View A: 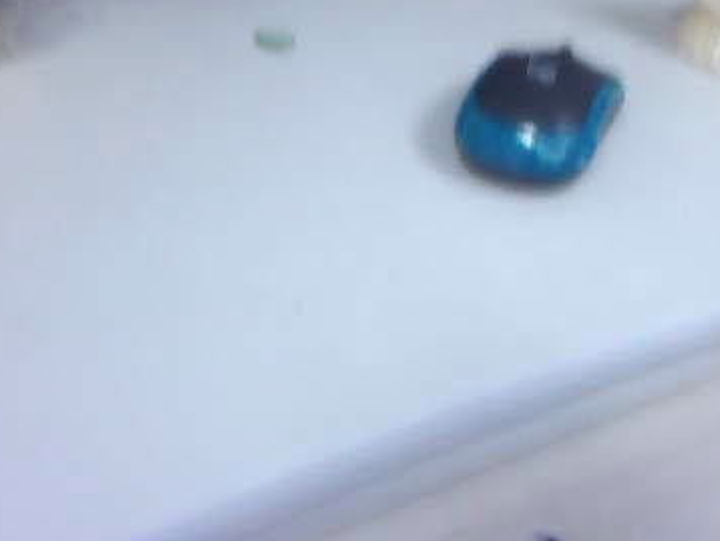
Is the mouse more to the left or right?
Right
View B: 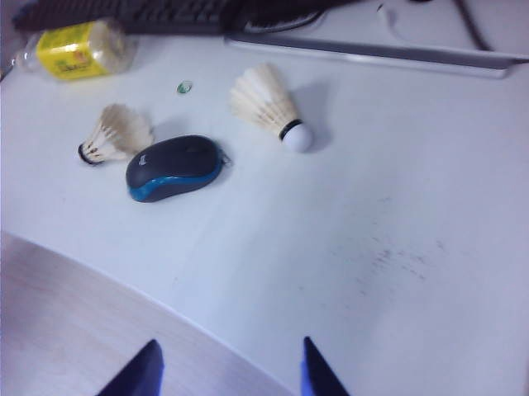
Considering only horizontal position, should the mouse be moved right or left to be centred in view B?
Right
